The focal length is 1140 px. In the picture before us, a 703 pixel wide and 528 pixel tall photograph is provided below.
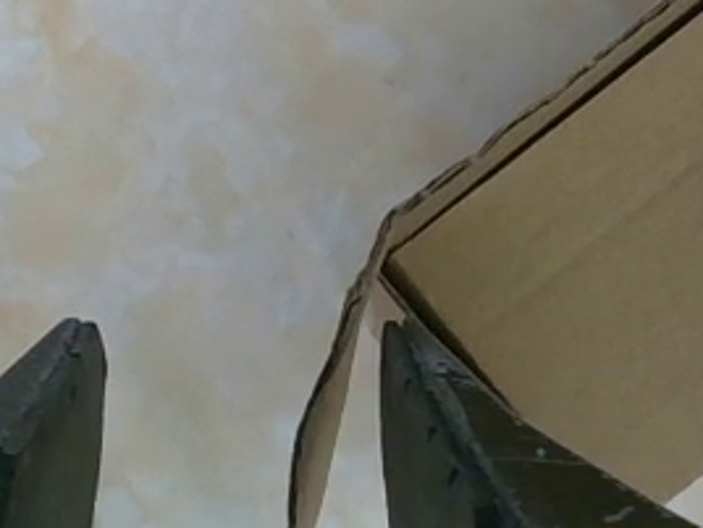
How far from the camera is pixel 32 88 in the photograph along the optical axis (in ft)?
1.300

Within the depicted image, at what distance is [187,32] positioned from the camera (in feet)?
1.300

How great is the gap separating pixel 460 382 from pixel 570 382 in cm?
7.7

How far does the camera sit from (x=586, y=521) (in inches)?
3.38

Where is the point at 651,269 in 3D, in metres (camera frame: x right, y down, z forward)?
(0.049, 0.001, 0.195)

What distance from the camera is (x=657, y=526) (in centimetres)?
8.7

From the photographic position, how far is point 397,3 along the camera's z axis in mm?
394

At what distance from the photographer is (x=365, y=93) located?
390 mm

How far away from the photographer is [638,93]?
0.196m

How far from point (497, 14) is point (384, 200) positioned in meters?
0.076

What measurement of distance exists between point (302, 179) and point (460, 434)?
0.941ft

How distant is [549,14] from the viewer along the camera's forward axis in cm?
39.1

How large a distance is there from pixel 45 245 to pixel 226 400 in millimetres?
83

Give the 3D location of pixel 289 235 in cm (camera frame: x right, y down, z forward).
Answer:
(-2.2, -1.0, 38.4)

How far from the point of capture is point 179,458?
375 mm

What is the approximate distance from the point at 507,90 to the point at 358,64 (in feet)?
0.169

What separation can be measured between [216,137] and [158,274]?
51mm

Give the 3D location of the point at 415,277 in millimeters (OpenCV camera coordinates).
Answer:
(10, 2, 195)
